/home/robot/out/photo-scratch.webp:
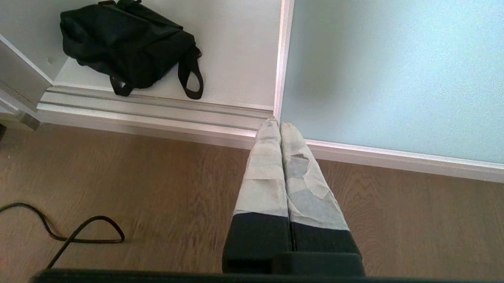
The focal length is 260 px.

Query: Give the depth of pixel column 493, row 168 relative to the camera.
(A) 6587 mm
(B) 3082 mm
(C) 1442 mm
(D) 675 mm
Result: D
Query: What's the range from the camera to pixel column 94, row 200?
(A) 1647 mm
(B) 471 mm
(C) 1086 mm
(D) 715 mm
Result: D
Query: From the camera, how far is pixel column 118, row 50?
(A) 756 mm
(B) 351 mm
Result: A
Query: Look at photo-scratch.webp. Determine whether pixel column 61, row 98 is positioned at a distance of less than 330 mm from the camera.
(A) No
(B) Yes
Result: A
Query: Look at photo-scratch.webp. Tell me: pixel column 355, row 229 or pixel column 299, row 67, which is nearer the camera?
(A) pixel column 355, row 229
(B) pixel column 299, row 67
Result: B
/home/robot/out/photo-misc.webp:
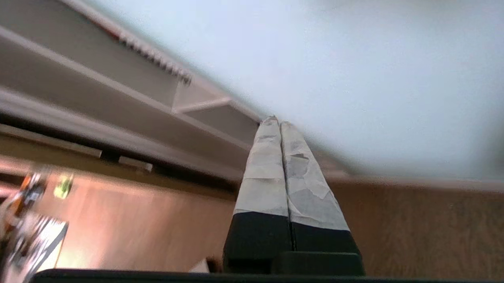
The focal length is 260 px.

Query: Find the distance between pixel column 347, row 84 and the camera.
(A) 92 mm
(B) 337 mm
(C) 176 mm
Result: B
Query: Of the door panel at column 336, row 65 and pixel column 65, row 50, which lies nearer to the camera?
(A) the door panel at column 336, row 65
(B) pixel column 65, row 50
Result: A
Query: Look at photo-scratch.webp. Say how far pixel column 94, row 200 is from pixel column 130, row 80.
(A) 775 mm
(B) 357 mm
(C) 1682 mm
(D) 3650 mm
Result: B
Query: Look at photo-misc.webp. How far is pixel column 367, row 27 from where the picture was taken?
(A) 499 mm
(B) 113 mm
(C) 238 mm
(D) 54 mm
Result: C
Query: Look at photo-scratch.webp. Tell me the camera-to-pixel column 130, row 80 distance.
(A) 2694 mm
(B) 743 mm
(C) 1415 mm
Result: B
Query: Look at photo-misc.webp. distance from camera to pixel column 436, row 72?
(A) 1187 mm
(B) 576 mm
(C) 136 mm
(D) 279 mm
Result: D
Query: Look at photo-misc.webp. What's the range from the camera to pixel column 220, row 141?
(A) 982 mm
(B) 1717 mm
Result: A
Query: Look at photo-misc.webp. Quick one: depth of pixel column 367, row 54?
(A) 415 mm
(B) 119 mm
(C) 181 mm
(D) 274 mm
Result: D
